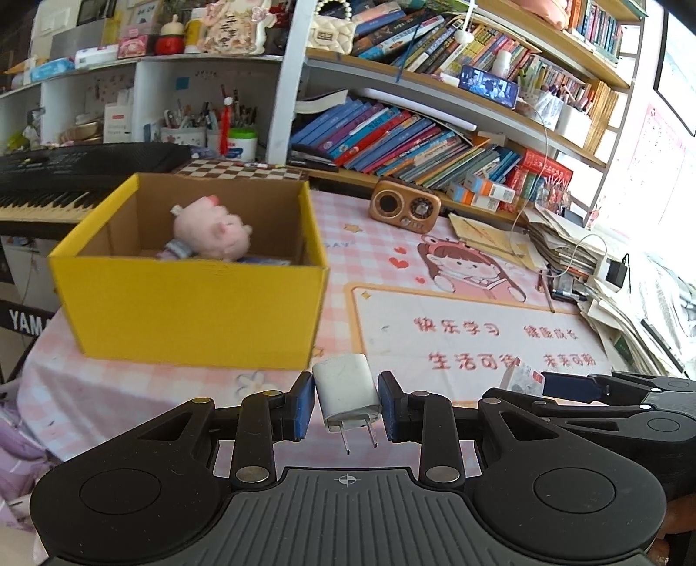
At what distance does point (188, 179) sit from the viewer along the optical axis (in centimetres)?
35.9

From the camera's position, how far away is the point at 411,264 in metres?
0.534

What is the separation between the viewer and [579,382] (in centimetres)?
18.6

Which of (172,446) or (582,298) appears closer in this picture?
(172,446)

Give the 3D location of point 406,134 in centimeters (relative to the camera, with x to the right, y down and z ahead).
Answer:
(14.6, -42.5, 74.3)

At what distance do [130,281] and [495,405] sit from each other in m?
0.248

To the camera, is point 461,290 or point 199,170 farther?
point 199,170

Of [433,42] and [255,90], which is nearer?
[433,42]

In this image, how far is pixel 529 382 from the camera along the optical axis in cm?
20.2

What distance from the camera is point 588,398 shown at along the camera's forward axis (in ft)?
0.581

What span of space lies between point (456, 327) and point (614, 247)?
0.689 m

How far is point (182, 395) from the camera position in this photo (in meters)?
0.251

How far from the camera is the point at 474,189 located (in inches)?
30.48

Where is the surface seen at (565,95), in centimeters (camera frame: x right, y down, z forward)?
(58.8, -55.9, 60.2)

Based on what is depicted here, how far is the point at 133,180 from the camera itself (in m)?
0.327

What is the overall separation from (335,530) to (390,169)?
85.2 centimetres

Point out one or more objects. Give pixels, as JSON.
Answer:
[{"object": "black keyboard", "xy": [65, 170]}]

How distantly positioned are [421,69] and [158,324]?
2.578 feet
